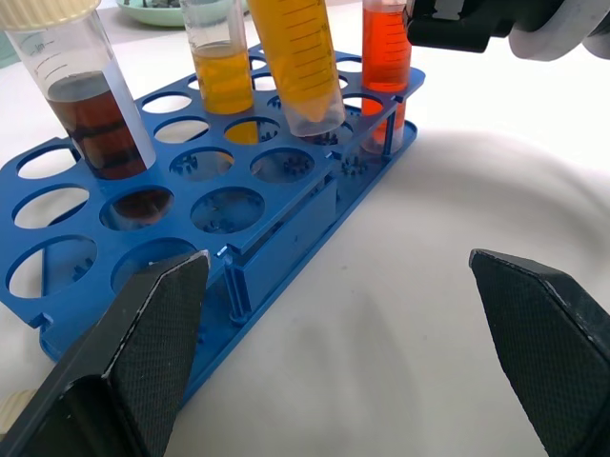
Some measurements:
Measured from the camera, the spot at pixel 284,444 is 12.6 cm away.
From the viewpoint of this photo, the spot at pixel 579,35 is 12.3 cm away.
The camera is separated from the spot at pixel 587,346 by 6.1 cm.
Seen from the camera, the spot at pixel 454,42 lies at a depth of 13.0 cm.
